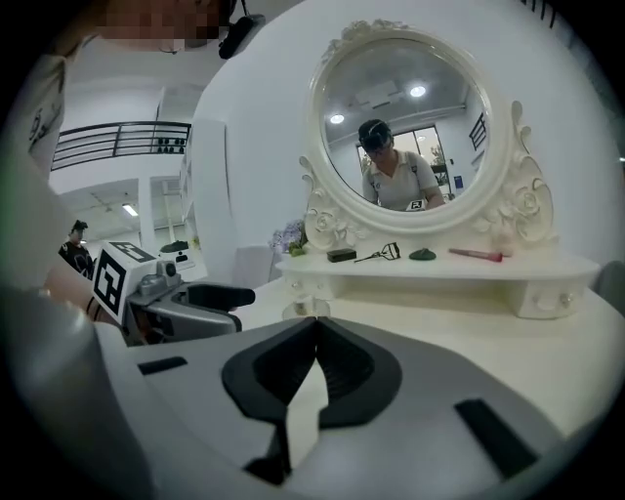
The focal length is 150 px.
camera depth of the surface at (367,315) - 27 cm
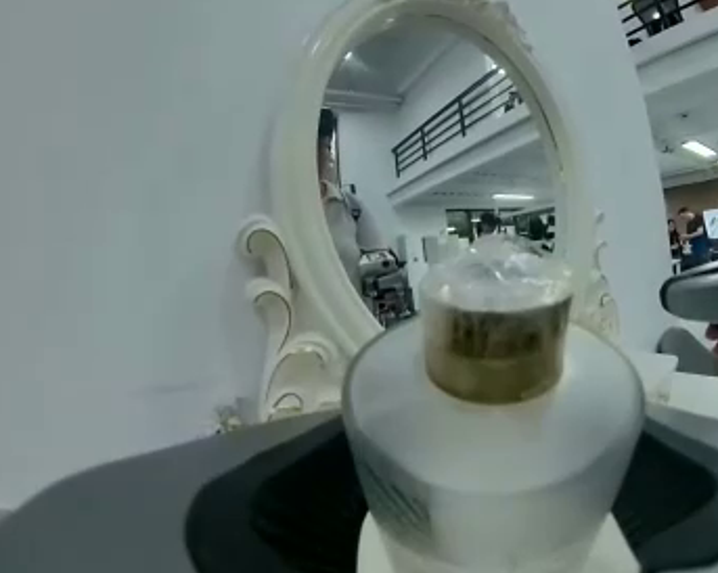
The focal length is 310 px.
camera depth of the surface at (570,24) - 50 cm
